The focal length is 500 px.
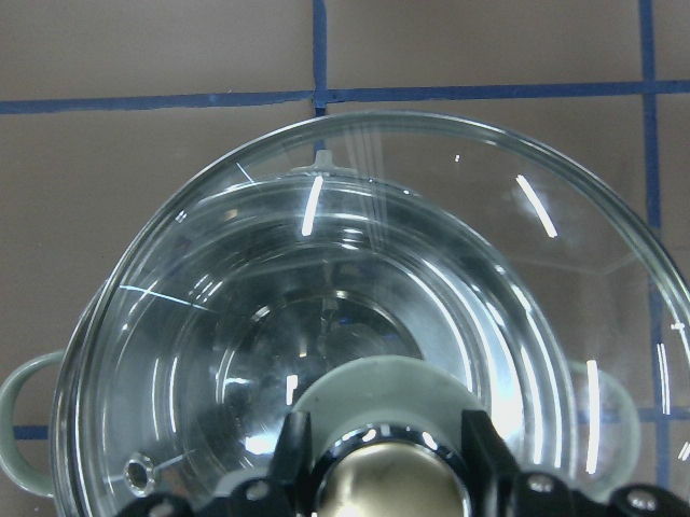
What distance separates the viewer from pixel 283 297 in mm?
269

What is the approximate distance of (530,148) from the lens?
8.70 inches

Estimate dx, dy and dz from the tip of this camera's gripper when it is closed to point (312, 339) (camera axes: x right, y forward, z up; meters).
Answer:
(-0.032, 0.127, 0.011)

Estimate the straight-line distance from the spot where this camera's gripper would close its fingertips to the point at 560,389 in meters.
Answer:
0.110

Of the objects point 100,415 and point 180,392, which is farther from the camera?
point 180,392

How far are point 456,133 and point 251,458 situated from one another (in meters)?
0.198

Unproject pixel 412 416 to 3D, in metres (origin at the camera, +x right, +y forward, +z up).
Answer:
(0.020, 0.154, -0.048)

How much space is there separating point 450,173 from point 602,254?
4.82 inches

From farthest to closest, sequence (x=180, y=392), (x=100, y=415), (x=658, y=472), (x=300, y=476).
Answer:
1. (x=658, y=472)
2. (x=180, y=392)
3. (x=100, y=415)
4. (x=300, y=476)

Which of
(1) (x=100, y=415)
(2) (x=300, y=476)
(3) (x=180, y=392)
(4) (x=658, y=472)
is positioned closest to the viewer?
(2) (x=300, y=476)

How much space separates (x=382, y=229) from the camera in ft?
0.812

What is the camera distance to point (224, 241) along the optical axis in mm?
243

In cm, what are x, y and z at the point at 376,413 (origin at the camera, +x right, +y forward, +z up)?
(0.9, 15.5, -4.8)

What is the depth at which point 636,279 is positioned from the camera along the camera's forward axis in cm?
35.8

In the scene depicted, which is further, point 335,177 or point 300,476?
point 335,177

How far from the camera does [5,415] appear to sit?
0.782 feet

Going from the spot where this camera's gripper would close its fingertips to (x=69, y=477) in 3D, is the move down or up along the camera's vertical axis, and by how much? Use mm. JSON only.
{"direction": "down", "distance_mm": 39}

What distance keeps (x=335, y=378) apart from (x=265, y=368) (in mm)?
123

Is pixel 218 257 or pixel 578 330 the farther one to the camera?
pixel 578 330

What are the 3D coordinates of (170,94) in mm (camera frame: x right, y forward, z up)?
(-130, 368, 121)

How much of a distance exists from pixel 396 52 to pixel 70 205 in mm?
263

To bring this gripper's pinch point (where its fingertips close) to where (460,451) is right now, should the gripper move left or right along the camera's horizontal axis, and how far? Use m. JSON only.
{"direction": "right", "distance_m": 0.022}

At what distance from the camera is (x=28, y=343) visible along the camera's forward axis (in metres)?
0.362

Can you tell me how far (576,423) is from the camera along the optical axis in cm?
22.8

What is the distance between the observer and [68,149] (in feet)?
1.207

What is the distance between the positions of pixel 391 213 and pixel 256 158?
6.9 cm

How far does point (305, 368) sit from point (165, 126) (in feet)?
0.686
